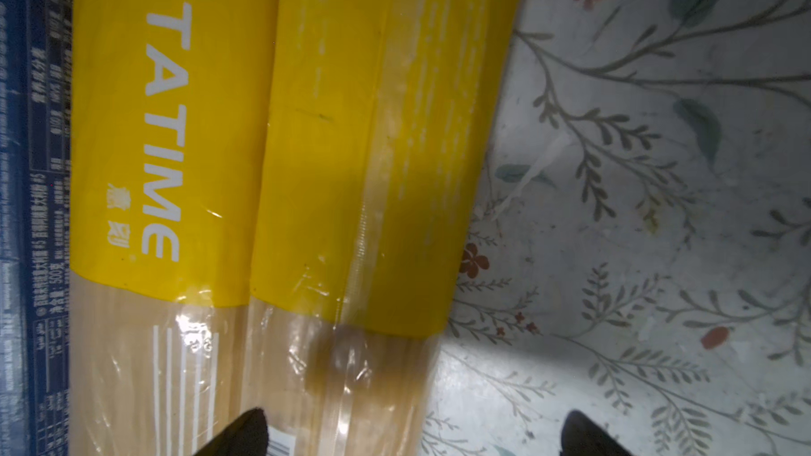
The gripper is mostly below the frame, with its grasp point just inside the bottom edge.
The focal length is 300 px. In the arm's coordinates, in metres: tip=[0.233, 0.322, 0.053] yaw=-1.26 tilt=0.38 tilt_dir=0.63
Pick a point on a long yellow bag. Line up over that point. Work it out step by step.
Long yellow bag: pixel (171, 79)
Going straight down, the gripper lands at: (424, 395)
Error right in the image ≈ -0.087 m
Error up in the image ≈ 0.107 m
Image right, in the arm's axes = (cos(yaw), sin(yaw)) = (cos(-1.26), sin(-1.26)) = (0.306, -0.952)
Image up, in the arm's axes = (-sin(yaw), cos(yaw)) = (0.952, 0.306)
Move = error right * image right + error up * image up = -0.087 * (0.306, -0.952) + 0.107 * (0.952, 0.306) = (0.075, 0.116) m
Goal = tip + move = (0.233, 0.322) + (0.075, 0.116) = (0.308, 0.438) m
Distance to move = sqrt(0.075^2 + 0.116^2) = 0.138 m
Lined up before the move (within 0.02 m)? 0.138 >= 0.02, so no
